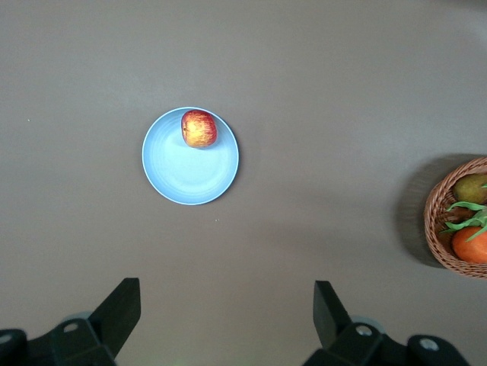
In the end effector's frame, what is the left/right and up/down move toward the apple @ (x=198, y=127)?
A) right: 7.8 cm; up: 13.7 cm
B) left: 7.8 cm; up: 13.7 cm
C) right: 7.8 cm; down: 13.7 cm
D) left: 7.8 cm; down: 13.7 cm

B) left: 7.8 cm; up: 13.7 cm

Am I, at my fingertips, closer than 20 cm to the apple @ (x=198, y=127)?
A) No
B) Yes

A) No

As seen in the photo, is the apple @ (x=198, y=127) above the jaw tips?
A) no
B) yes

B) yes

